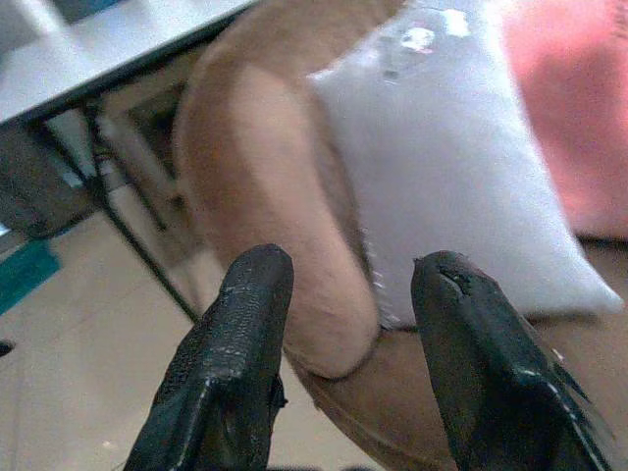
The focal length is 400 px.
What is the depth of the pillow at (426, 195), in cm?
45.8
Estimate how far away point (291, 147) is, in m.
0.542
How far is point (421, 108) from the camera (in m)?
0.452
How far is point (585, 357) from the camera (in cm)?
48.5
